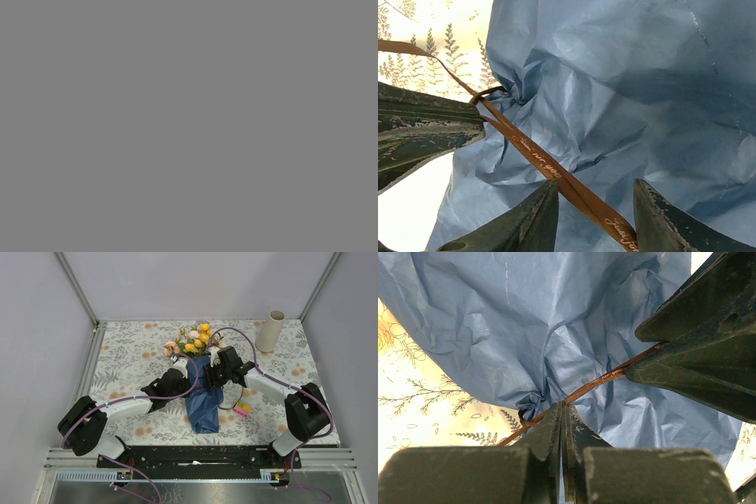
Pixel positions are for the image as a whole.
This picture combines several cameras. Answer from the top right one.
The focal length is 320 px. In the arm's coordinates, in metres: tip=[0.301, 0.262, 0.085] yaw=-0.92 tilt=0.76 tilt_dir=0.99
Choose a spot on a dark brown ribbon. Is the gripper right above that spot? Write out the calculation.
Dark brown ribbon: at (538, 158)
Spot straight below the gripper: (603, 179)
Error right in the image: about -0.029 m
Error up in the image: about 0.012 m
Image right, in the arm's axes = (cos(yaw), sin(yaw)) = (cos(-0.92), sin(-0.92)) = (0.606, -0.796)
Image up, in the arm's axes = (-sin(yaw), cos(yaw)) = (0.796, 0.606)
Move = error right * image right + error up * image up = -0.029 * (0.606, -0.796) + 0.012 * (0.796, 0.606) = (-0.008, 0.030) m
Target = tip + move = (0.301, 0.262) + (-0.008, 0.030) = (0.293, 0.292) m
Length of the move = sqrt((-0.008)^2 + 0.030^2) = 0.031 m
Lined up (within 0.02 m)? 0.031 >= 0.02, so no
